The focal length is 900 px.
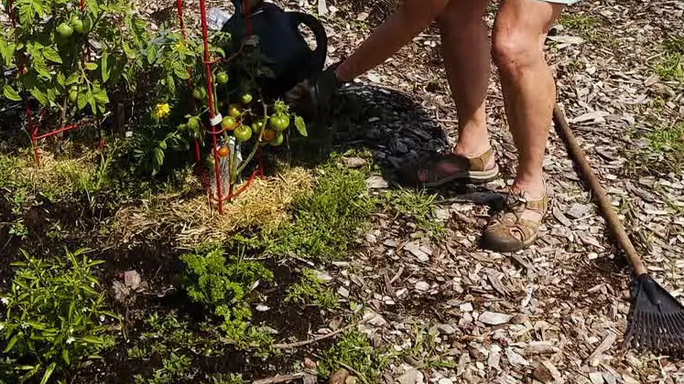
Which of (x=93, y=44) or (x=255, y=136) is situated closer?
(x=255, y=136)

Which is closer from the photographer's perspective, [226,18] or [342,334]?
[342,334]

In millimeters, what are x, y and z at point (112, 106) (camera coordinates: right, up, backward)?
(-873, 324, -3348)

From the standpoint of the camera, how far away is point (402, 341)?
2.78m

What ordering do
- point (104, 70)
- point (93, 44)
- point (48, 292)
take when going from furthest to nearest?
point (93, 44) → point (104, 70) → point (48, 292)

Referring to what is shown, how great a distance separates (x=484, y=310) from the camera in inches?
115

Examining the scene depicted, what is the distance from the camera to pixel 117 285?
2797 mm

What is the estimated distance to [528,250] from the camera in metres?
3.14

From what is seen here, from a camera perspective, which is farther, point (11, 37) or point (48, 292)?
point (11, 37)

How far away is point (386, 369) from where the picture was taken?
106 inches

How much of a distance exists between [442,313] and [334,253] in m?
0.40

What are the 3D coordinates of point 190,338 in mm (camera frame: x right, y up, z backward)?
(-451, -438, -2681)

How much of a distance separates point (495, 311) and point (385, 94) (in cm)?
125

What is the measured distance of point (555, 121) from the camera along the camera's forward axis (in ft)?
12.4

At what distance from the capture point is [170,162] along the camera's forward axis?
316cm

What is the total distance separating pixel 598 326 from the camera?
2.90 meters

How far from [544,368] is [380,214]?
79cm

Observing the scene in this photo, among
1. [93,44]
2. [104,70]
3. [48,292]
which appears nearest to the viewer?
[48,292]

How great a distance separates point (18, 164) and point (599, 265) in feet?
6.79

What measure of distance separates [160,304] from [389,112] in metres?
1.39

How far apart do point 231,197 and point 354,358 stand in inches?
30.4

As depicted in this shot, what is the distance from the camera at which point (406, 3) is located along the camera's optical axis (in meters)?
2.72

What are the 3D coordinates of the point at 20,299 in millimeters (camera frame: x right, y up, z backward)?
(-898, -302, -2465)
